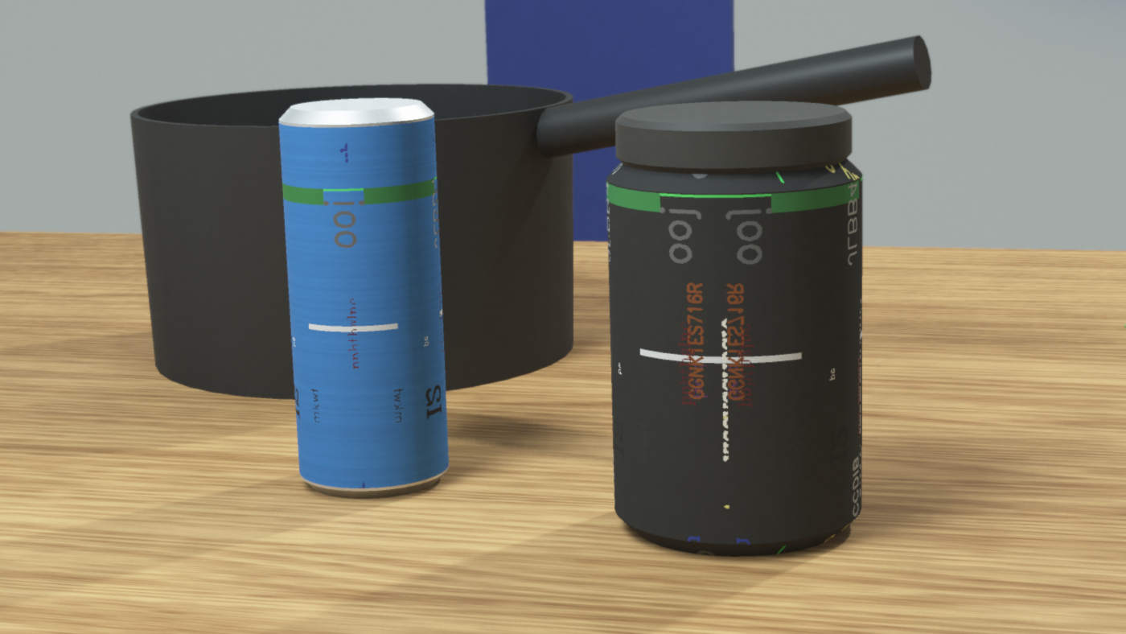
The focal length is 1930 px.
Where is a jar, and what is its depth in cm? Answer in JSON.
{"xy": [736, 325], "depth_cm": 57.4}
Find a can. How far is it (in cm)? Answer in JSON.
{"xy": [365, 295], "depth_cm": 64.8}
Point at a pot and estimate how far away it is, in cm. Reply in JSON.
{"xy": [481, 203], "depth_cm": 80.9}
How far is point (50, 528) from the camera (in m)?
0.64
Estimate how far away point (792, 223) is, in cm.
57.0
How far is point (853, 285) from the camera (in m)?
0.59
